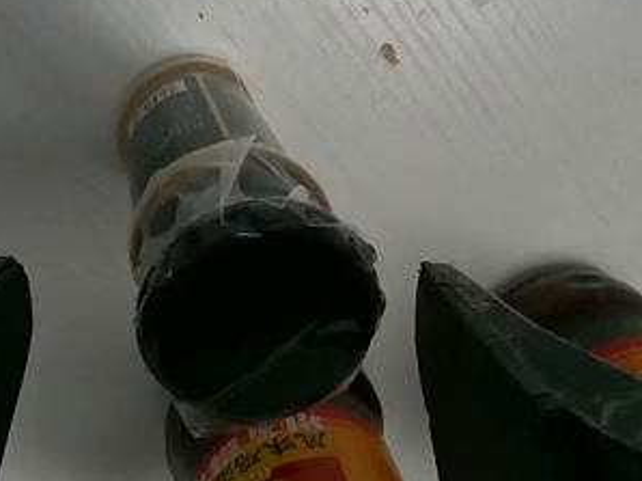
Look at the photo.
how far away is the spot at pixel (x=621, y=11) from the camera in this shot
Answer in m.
About 0.246 m.
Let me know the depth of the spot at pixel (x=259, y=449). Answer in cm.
The spot at pixel (x=259, y=449) sits about 21.6 cm away.
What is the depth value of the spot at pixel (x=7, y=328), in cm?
Close to 13.4 cm.
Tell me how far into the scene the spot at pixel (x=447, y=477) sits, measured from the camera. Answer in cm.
Approximately 12.8 cm.
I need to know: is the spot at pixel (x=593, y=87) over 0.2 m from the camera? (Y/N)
Y.
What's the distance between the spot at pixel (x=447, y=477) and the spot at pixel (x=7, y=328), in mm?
My estimate is 72 mm.
